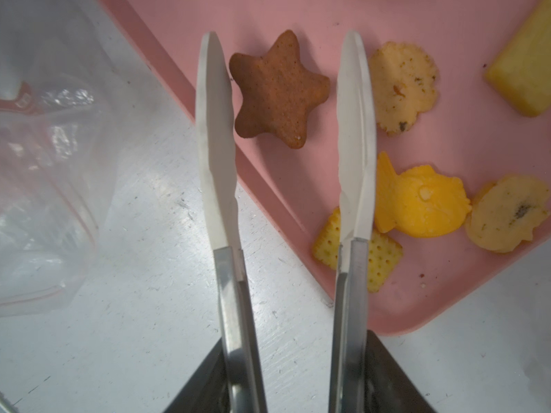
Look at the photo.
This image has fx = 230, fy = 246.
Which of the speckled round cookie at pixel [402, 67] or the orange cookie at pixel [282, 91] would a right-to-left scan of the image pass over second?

The orange cookie.

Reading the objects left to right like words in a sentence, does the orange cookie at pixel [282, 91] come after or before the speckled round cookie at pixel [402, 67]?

Before.

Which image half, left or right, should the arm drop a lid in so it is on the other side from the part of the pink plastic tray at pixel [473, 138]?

Left.

